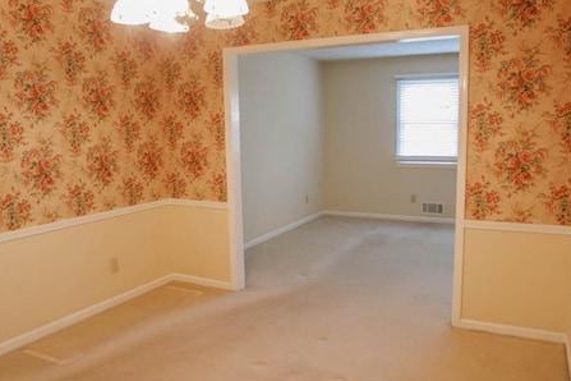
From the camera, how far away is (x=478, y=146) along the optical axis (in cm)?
322

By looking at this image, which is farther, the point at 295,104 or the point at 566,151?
the point at 295,104

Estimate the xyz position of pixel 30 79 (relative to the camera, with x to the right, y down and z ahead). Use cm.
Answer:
(-167, -72, 321)

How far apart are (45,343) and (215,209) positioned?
1.61 m

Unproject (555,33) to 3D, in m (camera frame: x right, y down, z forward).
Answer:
(1.66, -0.96, 2.94)

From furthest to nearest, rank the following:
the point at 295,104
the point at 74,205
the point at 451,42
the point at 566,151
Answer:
the point at 295,104, the point at 451,42, the point at 74,205, the point at 566,151

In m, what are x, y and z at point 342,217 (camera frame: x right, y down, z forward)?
(0.89, 0.42, 7.42)

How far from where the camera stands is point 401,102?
705 centimetres

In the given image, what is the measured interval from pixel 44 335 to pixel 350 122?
5302 millimetres

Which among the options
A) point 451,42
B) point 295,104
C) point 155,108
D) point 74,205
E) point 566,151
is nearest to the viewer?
point 566,151

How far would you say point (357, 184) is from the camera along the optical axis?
7.50m

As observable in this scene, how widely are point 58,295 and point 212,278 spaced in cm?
129

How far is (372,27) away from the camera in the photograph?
342 cm

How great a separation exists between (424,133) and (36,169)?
5.25 meters

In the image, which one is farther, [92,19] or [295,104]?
[295,104]

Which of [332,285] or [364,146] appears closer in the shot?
[332,285]

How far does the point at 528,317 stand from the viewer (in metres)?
3.19

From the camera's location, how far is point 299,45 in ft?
12.1

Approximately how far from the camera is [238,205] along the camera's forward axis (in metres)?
4.18

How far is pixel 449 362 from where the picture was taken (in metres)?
2.89

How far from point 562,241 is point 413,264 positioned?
1.95 metres

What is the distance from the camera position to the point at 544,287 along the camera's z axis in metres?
3.13

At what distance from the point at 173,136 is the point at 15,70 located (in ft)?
4.60
